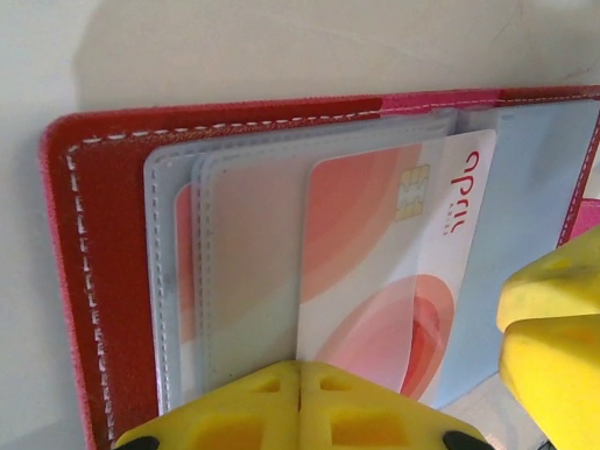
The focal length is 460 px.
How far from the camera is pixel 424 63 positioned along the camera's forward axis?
0.310 ft

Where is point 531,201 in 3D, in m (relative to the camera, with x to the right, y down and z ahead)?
(0.069, -0.007, 0.136)

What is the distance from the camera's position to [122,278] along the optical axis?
0.217 ft

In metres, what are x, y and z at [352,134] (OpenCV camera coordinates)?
(0.009, -0.016, 0.082)

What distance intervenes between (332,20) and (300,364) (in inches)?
2.49

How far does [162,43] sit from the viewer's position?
62 mm

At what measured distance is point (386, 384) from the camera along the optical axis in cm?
12.0

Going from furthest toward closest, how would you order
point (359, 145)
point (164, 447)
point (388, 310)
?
point (388, 310)
point (359, 145)
point (164, 447)

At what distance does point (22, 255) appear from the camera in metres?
0.062

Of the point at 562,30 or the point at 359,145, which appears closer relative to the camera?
the point at 359,145

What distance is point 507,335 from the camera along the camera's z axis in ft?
0.317

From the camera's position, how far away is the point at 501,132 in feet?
0.365

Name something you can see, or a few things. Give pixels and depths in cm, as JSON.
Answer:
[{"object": "red card holder", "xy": [94, 286], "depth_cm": 6.4}]

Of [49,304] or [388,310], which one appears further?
[388,310]

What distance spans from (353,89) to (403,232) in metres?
0.033

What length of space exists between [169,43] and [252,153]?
1.9 centimetres

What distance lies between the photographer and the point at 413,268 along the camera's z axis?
107 millimetres

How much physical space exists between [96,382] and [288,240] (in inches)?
1.50
